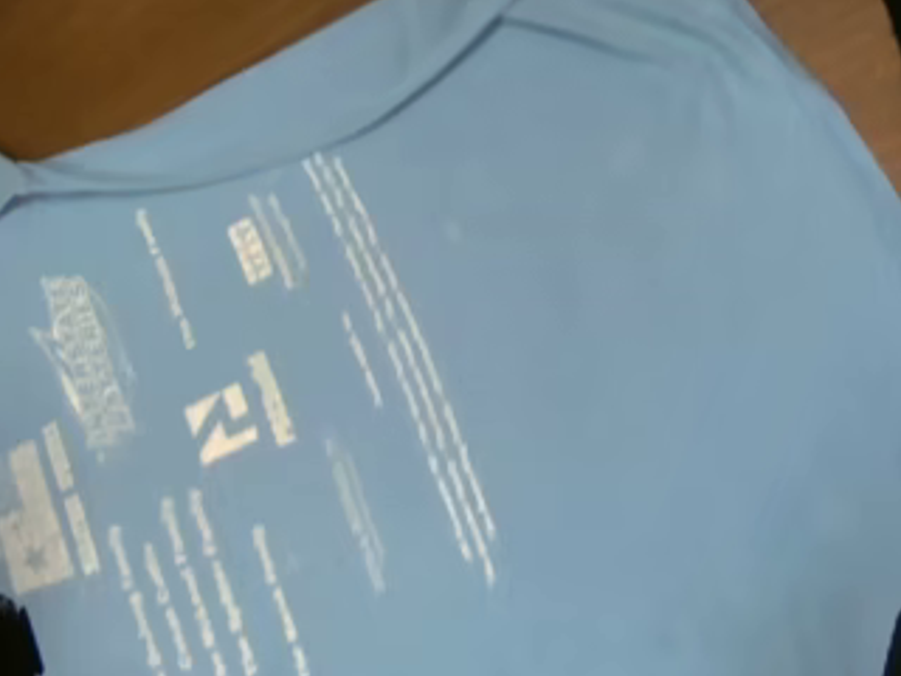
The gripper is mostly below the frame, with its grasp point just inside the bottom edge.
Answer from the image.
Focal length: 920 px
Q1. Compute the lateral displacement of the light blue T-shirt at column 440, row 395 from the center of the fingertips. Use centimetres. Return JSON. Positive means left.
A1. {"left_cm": 1.3}

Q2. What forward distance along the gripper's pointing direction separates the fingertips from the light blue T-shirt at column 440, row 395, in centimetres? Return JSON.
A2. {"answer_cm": 36.4}

